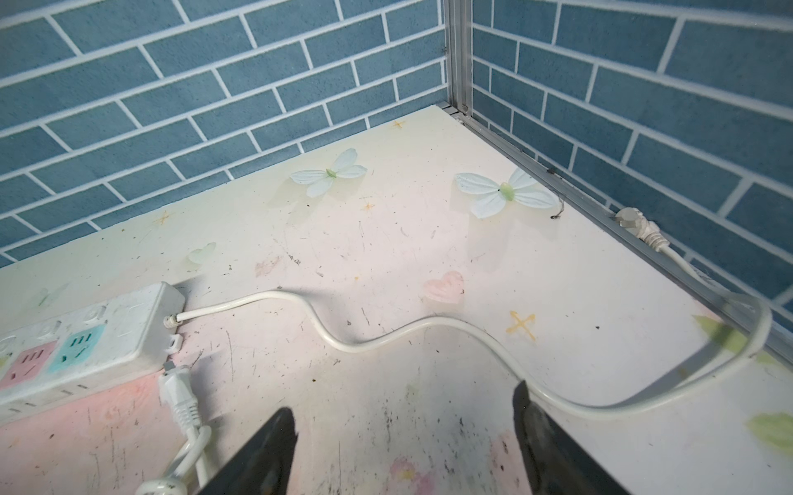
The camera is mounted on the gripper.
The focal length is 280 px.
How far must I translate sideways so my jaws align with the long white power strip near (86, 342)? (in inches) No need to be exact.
11 left
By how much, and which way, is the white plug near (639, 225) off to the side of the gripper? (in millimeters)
242 right
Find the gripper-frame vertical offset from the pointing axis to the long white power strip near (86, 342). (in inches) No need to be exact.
3 down
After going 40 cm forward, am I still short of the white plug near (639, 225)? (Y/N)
N
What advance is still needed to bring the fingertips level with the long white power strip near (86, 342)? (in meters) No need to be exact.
0.12
